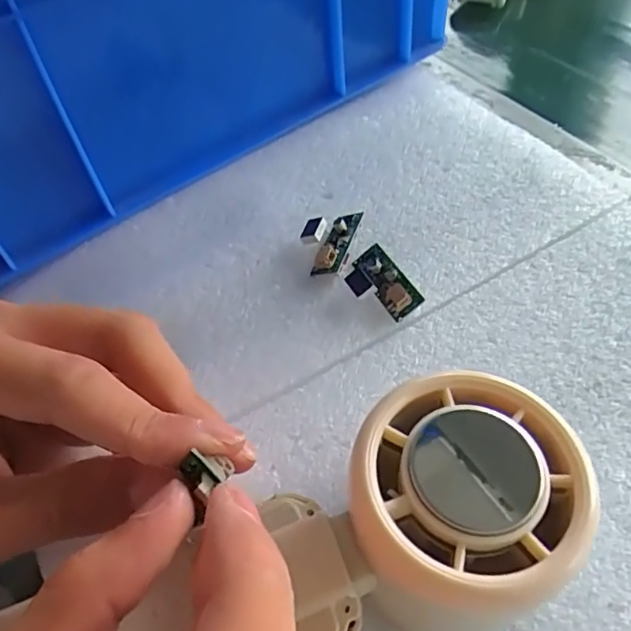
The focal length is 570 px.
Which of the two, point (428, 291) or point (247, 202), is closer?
point (428, 291)

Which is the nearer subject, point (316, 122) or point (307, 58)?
point (316, 122)

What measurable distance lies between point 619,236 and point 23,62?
0.827 ft

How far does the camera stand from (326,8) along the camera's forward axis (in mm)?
311

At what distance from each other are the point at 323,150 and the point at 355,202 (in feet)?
0.170

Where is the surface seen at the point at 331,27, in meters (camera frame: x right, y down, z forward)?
(0.009, -0.160, 0.313)

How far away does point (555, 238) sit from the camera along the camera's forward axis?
0.243 metres

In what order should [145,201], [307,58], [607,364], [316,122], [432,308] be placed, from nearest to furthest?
[607,364] → [432,308] → [145,201] → [316,122] → [307,58]

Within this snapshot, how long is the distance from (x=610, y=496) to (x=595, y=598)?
0.031m

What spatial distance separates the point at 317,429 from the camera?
197 millimetres

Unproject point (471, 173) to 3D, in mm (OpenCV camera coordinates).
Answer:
(77, -70, 280)

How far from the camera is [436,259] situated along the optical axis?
9.66 inches

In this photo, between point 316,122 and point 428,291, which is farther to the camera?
point 316,122

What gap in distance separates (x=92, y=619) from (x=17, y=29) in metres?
0.202

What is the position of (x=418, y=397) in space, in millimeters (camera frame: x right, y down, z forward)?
(26, 21, 142)

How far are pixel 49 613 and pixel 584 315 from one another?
19.7 cm

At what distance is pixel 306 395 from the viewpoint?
0.206 meters

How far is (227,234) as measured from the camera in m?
0.265

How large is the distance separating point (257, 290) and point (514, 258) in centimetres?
11.0

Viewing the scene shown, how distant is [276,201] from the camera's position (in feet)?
0.919

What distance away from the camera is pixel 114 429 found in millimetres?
137

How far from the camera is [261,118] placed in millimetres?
343

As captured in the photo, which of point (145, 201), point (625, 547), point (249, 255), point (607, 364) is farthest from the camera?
point (145, 201)
